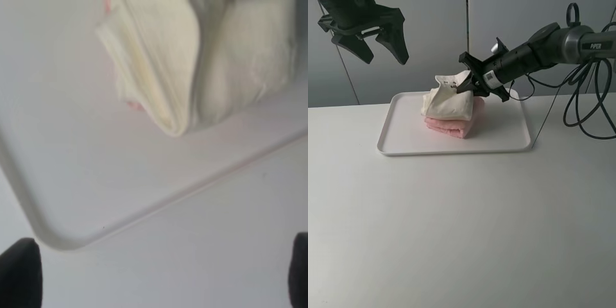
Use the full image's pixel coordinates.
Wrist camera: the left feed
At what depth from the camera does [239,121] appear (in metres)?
0.365

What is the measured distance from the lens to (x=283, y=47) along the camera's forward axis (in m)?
0.268

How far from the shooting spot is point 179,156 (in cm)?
35.6

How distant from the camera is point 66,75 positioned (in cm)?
34.0

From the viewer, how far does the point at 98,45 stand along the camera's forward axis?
34.4 cm

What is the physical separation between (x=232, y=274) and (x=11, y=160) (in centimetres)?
22.2

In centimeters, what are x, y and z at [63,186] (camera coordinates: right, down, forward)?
(-7.9, 2.8, 34.0)

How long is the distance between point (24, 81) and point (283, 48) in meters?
0.210

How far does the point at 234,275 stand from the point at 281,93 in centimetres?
17.5

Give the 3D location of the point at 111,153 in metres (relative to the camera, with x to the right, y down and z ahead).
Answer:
(-0.038, 0.000, 0.346)

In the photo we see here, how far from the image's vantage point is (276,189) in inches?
14.50

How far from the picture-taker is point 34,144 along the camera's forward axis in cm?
33.6

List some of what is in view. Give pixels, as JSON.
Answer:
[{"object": "cream towel", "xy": [212, 64]}]

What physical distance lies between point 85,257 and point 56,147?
99 millimetres

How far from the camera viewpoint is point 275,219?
36.9cm
